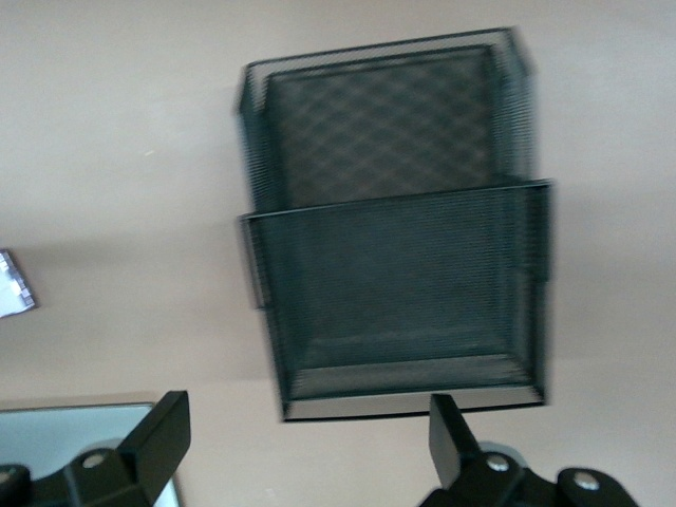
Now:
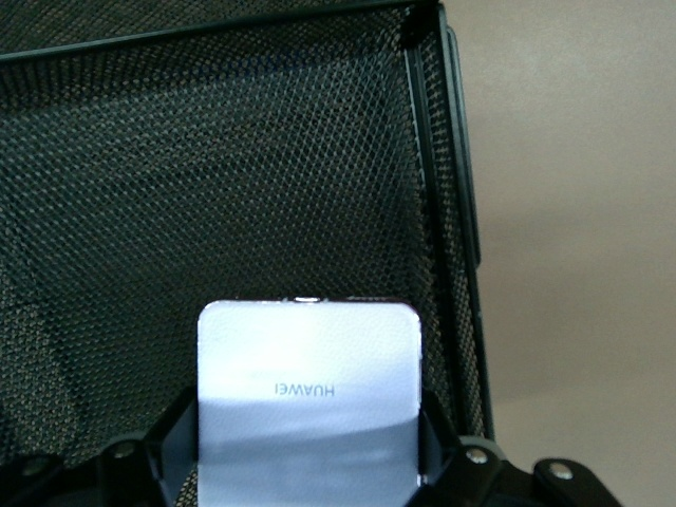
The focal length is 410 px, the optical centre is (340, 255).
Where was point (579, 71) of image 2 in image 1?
[630, 160]
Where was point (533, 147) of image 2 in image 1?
[594, 205]
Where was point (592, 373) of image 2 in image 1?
[618, 348]
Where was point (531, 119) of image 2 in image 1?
[595, 188]
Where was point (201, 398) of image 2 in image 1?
moved
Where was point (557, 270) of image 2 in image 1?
[601, 281]
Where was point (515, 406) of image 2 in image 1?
[564, 362]
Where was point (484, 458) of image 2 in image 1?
on the gripper
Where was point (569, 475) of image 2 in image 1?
on the gripper
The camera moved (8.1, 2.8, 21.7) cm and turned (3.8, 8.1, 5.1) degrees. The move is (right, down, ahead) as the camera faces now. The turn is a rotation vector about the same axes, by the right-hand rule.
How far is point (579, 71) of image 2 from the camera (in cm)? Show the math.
Match in image 1: (630, 160)
Lens distortion: small
Without the rotation = (630, 160) rotated by (-3.8, -8.1, -5.1) degrees = (540, 174)
Disparity in y = 174 - 71 = 103 px
Pixels from centre = 174 - 255 = -81 px
Depth = (focal length · move down - pixels from centre · move ahead) / disparity = (410 · 2.8 - (-81) · 21.7) / 103 = (1148 - (-1757.7)) / 103 = 2905.7 / 103 = 28.2 cm
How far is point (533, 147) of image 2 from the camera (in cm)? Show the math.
Match in image 1: (594, 205)
Lens distortion: small
Without the rotation = (594, 205) rotated by (-3.8, -8.1, -5.1) degrees = (515, 217)
Disparity in y = 217 - 147 = 70 px
Pixels from centre = 217 - 255 = -38 px
Depth = (focal length · move down - pixels from centre · move ahead) / disparity = (410 · 2.8 - (-38) · 21.7) / 70 = (1148 - (-824.6)) / 70 = 1972.6 / 70 = 28.2 cm
